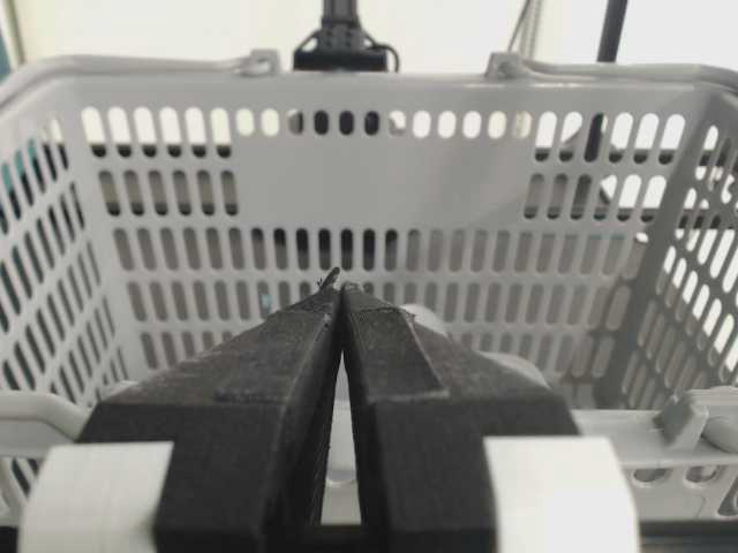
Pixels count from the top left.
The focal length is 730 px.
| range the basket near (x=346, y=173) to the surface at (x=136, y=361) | 21.7 cm |
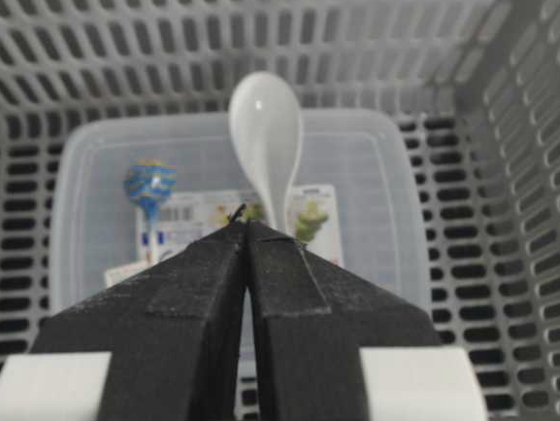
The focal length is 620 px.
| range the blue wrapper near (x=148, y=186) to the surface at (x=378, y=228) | 13.1 cm |
